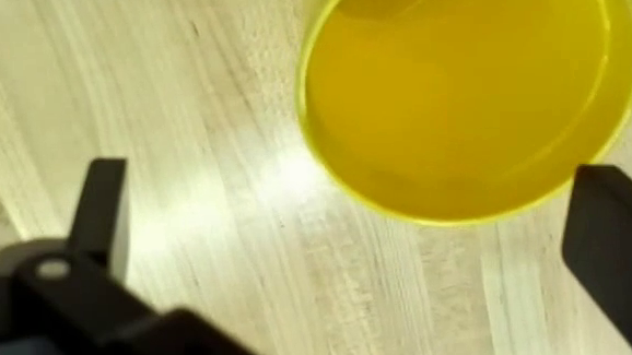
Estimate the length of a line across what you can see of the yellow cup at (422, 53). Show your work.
Actual size ~ 8.7 cm
Endpoints: (306, 17), (627, 118)
Apparent size = sqrt((627 - 306)**2 + (118 - 17)**2) = 337 px
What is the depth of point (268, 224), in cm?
37.5
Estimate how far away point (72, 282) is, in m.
0.111
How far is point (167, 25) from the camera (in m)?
0.333
